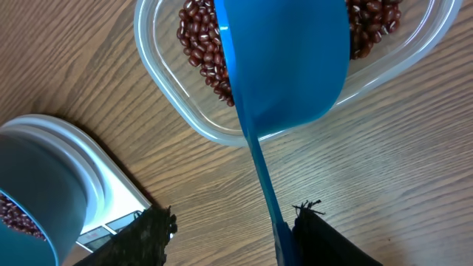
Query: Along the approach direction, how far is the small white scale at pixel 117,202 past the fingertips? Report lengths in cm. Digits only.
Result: 15.3
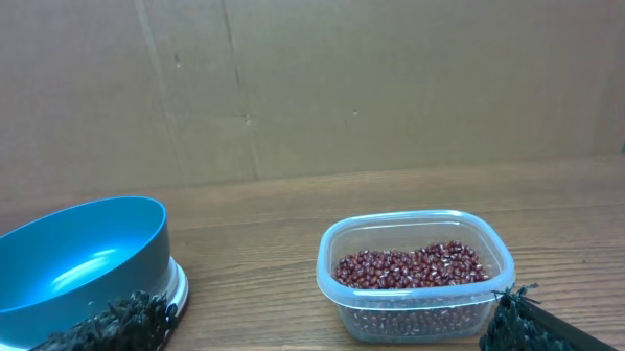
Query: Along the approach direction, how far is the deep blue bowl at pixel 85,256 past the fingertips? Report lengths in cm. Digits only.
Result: 23.1
